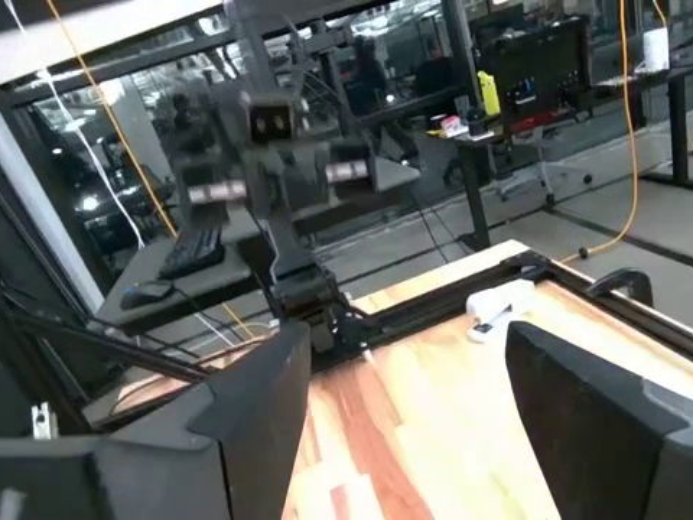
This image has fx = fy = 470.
In camera coordinates, the surface at [149, 354] has a depth of 65 cm.
In camera coordinates, the surface at [15, 159] has a depth of 311 cm.
In camera coordinates, the surface at [511, 116] has a depth of 235 cm.
In camera coordinates, the surface at [2, 29] has a depth of 312 cm.
In camera coordinates, the surface at [630, 153] has a depth of 359 cm.
In camera coordinates, the surface at [57, 116] has a depth of 334 cm.
The surface at [393, 380] is at a depth of 62 cm.
The actual distance between the surface at [511, 116] and the surface at [149, 354] is close to 221 cm.
